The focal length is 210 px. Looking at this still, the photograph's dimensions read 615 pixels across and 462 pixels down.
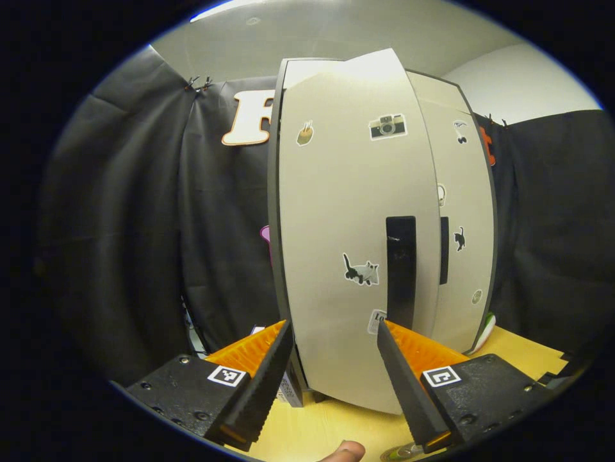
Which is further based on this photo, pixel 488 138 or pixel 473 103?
pixel 473 103

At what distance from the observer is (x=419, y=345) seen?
9.2 cm

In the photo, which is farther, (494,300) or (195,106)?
(494,300)

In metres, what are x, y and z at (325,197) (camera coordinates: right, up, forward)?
(0.024, 0.050, 0.269)

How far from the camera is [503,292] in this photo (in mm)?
723

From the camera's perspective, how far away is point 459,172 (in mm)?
322

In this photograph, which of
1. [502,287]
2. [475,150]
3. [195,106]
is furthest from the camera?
[502,287]

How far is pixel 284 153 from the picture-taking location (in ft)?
1.05

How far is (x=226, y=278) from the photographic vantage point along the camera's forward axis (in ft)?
2.26

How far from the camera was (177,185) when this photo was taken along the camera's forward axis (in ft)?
1.98

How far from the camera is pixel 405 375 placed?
0.07 metres

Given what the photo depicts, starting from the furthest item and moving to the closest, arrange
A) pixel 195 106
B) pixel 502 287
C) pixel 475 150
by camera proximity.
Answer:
1. pixel 502 287
2. pixel 195 106
3. pixel 475 150

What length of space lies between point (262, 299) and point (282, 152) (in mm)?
595

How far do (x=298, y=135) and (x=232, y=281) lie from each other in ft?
1.99

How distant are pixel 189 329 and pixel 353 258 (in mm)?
784

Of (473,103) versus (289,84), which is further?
(473,103)

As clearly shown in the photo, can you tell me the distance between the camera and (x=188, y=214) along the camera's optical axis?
63.1 cm

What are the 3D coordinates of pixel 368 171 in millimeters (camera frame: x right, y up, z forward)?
(70, 81, 224)

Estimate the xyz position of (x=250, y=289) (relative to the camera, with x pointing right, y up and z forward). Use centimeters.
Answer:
(-21.3, -24.0, 70.5)

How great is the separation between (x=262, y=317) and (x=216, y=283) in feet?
0.75

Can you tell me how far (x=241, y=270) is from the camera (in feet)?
2.29

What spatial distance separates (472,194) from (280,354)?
0.46 metres

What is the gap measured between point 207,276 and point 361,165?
668 millimetres
